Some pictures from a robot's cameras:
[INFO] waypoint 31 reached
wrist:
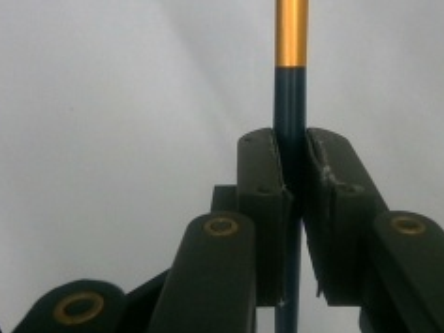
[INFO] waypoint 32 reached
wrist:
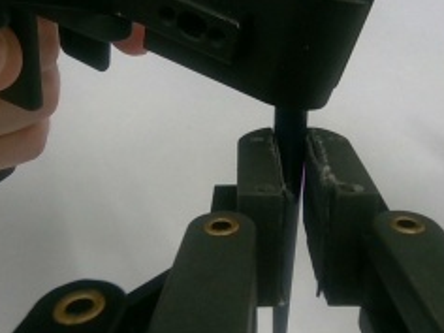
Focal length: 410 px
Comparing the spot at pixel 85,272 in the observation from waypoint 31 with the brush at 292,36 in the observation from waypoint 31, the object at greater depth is the spot at pixel 85,272 in the observation from waypoint 31.
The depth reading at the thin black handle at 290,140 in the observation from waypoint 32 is 89 millimetres.
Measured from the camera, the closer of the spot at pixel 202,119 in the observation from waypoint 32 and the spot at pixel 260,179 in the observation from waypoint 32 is the spot at pixel 260,179 in the observation from waypoint 32.
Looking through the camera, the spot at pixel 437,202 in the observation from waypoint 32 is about 228 millimetres away.
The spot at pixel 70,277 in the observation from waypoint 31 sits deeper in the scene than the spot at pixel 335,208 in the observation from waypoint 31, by 96 millimetres.
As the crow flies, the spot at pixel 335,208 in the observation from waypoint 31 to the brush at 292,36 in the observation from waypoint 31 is 37 millimetres.
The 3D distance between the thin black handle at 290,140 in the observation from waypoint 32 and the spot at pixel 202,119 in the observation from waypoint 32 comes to 219 millimetres.
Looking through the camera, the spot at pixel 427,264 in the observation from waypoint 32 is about 59 millimetres away.
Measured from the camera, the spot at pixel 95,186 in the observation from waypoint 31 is 173 millimetres away.
